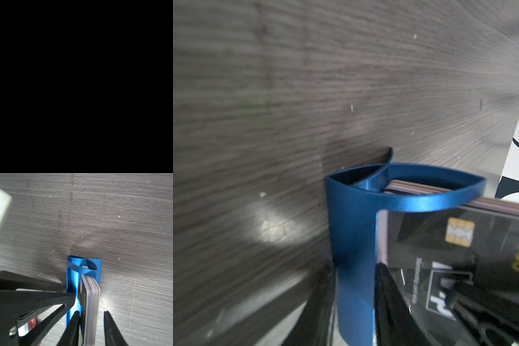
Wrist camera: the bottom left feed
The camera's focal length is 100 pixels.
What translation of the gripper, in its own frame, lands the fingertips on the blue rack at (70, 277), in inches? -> 1.1 inches left, 0.6 inches up and 1.5 inches forward in the hand's frame.
